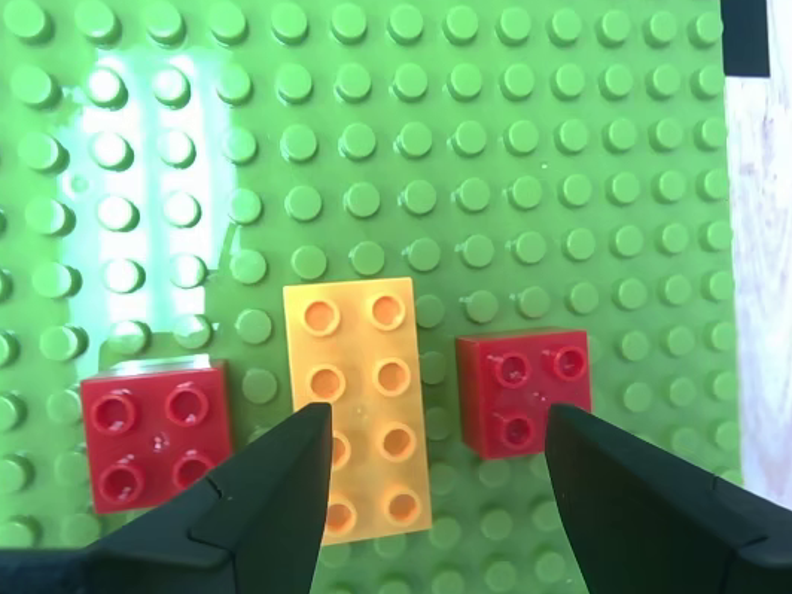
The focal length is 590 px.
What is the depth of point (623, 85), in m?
0.175
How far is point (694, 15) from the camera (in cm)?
18.1
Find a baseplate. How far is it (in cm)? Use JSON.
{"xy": [151, 145], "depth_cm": 15.3}
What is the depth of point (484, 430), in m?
0.155
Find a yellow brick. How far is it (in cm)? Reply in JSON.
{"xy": [352, 331], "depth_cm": 14.6}
